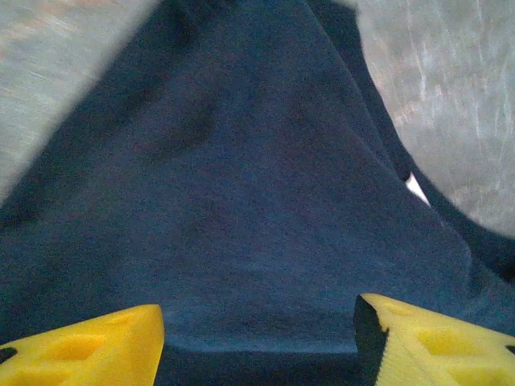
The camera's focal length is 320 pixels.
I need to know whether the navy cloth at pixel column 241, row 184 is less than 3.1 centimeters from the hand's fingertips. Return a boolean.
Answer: false
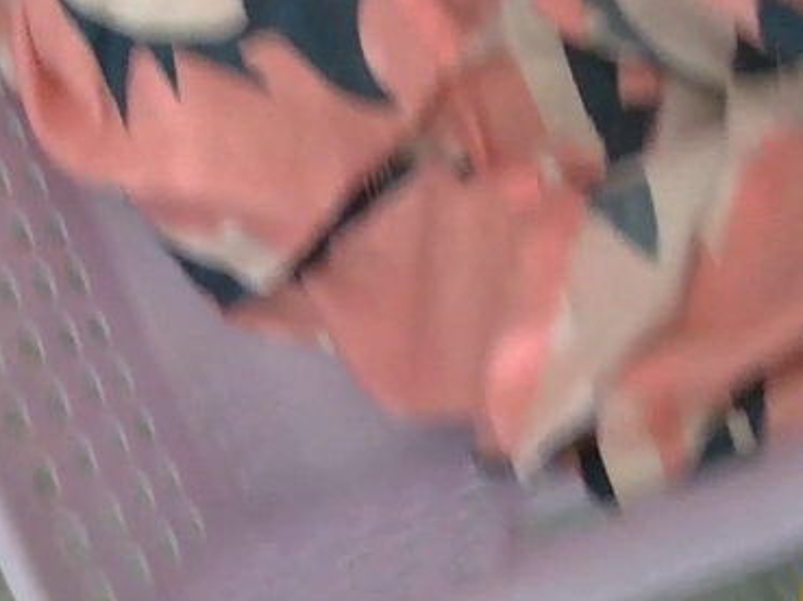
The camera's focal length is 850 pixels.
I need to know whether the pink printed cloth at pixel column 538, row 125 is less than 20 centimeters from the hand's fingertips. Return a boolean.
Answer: true
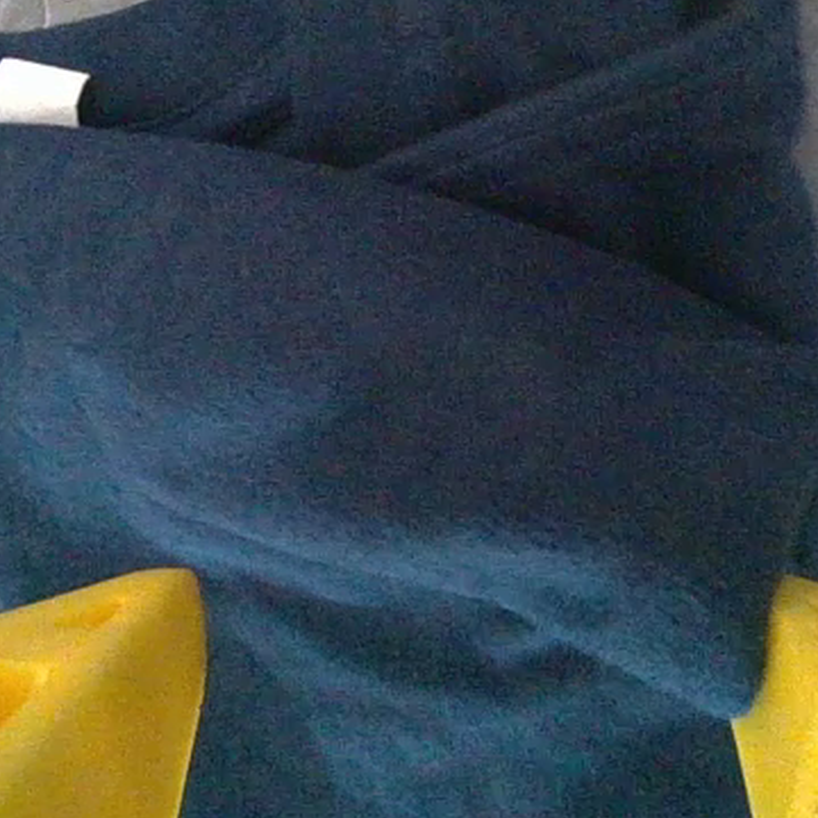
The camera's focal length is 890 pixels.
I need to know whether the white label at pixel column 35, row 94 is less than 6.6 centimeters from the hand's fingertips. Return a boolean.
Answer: false
